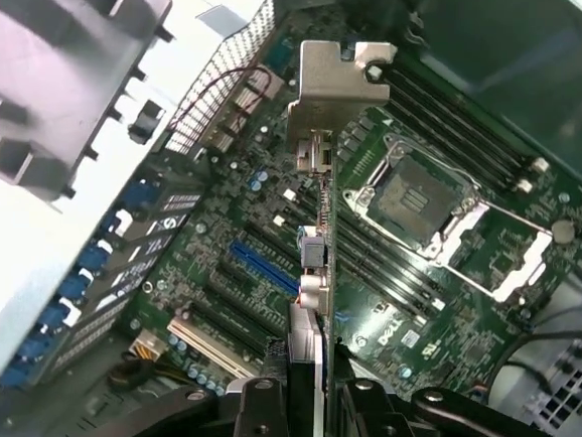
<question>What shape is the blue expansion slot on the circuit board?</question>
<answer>It is a long, narrow, straight bar.</answer>
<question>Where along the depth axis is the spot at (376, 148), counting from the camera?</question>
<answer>~324 millimeters.</answer>
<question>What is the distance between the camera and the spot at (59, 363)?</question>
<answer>~242 millimeters.</answer>
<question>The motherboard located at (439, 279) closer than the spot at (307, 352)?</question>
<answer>Nope.</answer>
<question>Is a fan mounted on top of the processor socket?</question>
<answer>No, it is uncovered.</answer>
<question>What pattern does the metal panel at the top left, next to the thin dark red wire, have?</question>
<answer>It has a mesh pattern of many small holes.</answer>
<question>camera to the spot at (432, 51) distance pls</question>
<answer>~307 millimeters.</answer>
